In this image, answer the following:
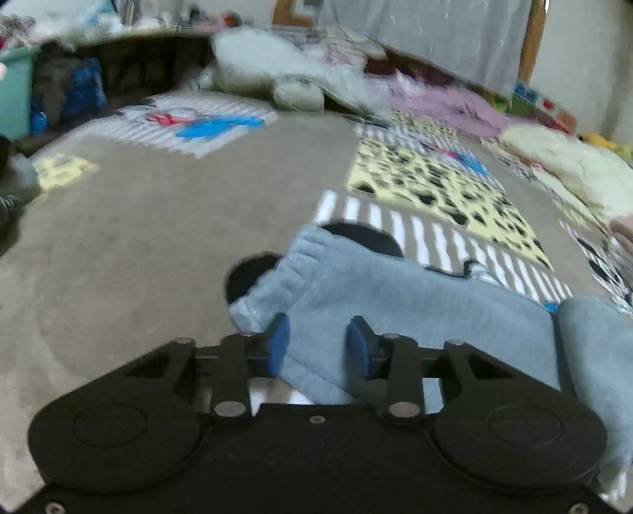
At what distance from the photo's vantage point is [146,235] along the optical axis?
0.200 metres

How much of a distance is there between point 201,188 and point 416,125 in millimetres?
803

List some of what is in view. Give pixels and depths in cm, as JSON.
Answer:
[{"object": "carpet", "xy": [138, 237], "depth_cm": 19.7}]

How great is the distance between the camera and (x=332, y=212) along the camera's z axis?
28.3 centimetres

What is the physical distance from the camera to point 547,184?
0.774 meters

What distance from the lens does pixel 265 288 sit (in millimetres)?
161

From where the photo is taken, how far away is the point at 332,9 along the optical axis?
1185 millimetres

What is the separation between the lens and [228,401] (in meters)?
0.063

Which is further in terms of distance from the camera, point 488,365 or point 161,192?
point 161,192

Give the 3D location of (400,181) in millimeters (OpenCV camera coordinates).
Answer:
(114, -103, 390)

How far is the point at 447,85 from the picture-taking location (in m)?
1.338

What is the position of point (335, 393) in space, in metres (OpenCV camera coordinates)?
(0.008, 0.067, 0.133)

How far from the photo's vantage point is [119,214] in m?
0.211

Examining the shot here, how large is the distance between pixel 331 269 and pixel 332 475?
13.3 cm

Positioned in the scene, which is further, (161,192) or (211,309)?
(161,192)

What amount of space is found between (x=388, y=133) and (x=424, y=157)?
136mm

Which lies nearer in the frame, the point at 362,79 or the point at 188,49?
the point at 362,79

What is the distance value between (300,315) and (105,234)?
169mm
